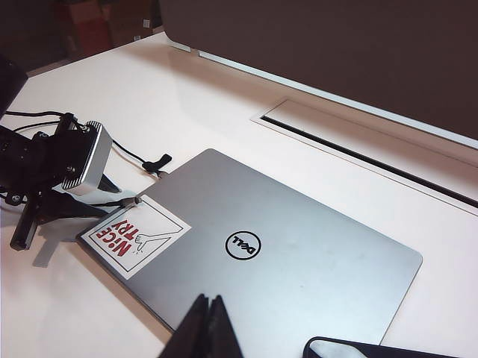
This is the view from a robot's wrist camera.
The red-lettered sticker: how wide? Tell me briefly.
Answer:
3.6 in wide.
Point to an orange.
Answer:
I don't see an orange.
